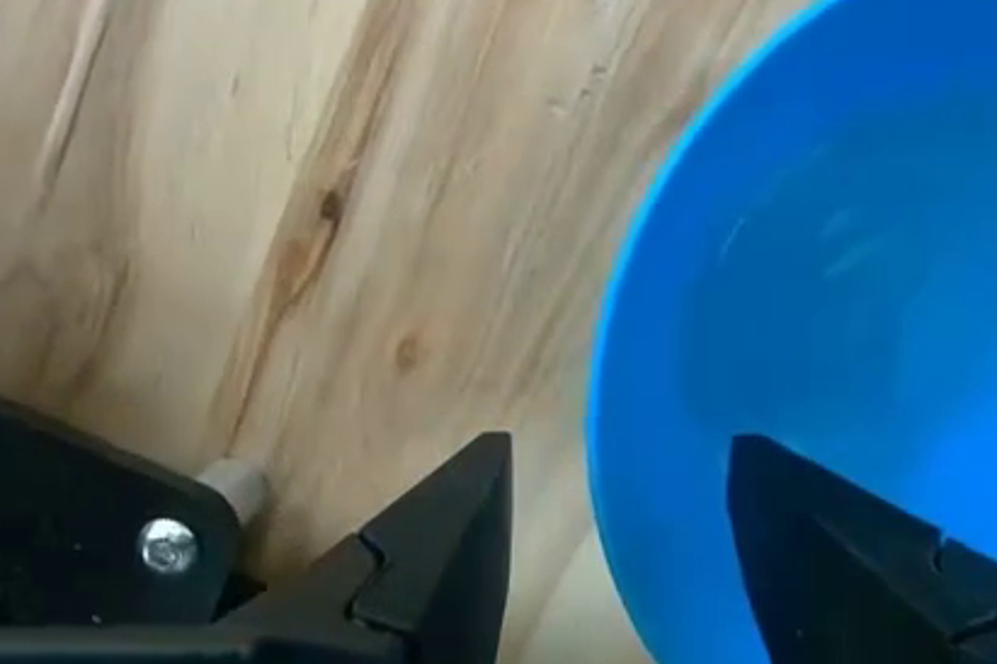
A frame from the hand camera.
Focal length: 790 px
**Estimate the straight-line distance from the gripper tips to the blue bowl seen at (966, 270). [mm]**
about 76 mm

